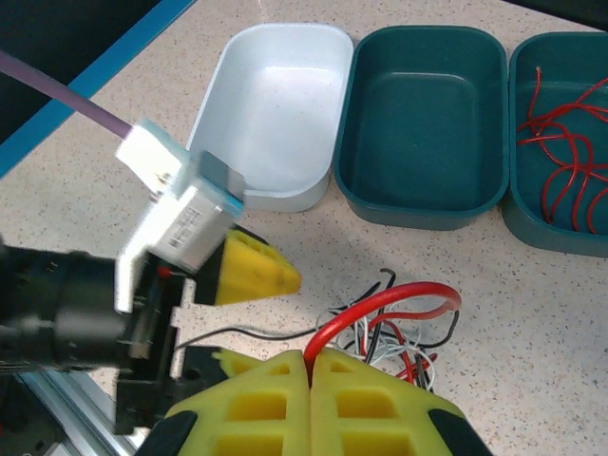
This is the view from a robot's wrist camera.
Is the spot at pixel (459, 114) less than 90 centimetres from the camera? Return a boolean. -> True
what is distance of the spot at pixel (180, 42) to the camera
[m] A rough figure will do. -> 0.58 metres
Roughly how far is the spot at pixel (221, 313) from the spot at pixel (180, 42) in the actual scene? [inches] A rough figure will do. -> 17 inches
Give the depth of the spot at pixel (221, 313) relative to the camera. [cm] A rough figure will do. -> 39 centimetres
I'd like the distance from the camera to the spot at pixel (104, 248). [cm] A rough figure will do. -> 45 centimetres
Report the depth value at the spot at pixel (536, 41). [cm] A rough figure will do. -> 40 centimetres
